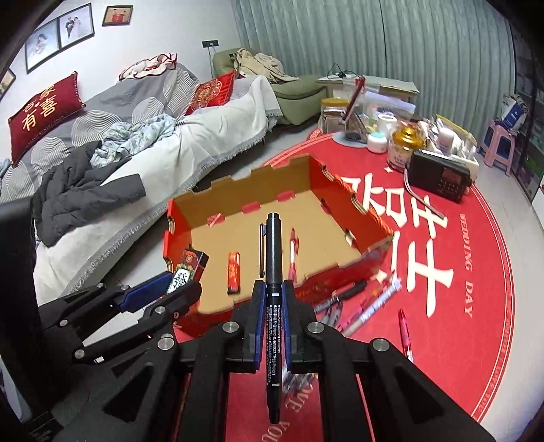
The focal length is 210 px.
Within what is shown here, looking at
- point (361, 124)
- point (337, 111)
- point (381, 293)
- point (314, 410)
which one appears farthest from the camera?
point (337, 111)

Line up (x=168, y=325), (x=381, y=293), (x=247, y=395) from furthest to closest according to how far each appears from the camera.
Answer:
(x=381, y=293) → (x=247, y=395) → (x=168, y=325)

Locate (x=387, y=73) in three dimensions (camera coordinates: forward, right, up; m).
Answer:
(1.489, 1.188, 1.676)

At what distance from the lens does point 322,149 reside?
58.7 centimetres

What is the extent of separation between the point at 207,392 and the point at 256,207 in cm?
39.9

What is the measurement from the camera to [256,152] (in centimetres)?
162.1

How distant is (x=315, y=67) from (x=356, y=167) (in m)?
2.209

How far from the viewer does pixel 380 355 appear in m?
0.059

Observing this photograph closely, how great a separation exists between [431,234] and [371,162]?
0.906 ft

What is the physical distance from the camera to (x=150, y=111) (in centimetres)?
114.2

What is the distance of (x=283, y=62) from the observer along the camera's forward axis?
6.330 feet

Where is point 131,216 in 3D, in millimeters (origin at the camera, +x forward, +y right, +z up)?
(790, -647, 73)

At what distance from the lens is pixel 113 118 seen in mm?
943

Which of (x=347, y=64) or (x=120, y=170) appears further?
(x=347, y=64)

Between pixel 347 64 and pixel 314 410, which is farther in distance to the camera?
pixel 347 64

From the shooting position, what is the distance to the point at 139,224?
84.5 cm

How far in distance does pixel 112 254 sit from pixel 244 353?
102.2cm

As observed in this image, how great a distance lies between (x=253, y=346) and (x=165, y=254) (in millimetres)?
236

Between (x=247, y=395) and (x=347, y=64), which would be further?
(x=347, y=64)

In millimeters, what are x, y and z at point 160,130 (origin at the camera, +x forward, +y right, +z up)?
(939, -630, 568)

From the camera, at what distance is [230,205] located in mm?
417

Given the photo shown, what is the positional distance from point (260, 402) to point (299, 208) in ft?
1.124

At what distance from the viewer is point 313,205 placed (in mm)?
415
